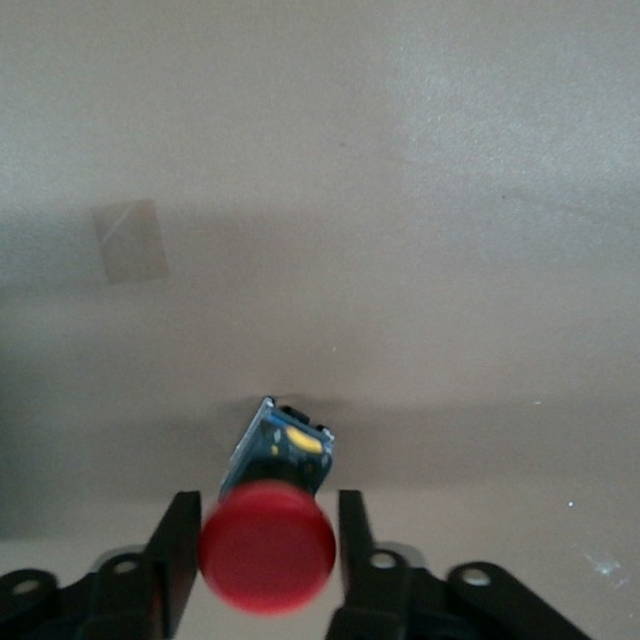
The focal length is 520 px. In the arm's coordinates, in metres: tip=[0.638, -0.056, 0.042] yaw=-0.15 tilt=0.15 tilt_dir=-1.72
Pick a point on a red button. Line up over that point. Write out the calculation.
Red button: pixel (266, 550)
Where the gripper would land: (269, 520)
Offset right in the picture ≈ 0.000 m
Offset up in the picture ≈ 0.005 m, after correcting for the viewing angle (in raw pixels, the point is below the landing spot)
Picture right, in the arm's axes = (cos(yaw), sin(yaw)) = (cos(-0.15), sin(-0.15)) = (0.989, -0.149)
Picture up, in the arm's axes = (-sin(yaw), cos(yaw)) = (0.149, 0.989)
Move = offset right · picture right + offset up · picture up = 0.000 · (0.989, -0.149) + 0.005 · (0.149, 0.989) = (0.001, 0.005) m
Goal = tip + move = (0.638, -0.056) + (0.001, 0.005) = (0.639, -0.051) m
Distance to move = √(0.001² + 0.005²) = 0.005 m
Already lined up (within 0.02 m)? 0.005 < 0.02, so yes
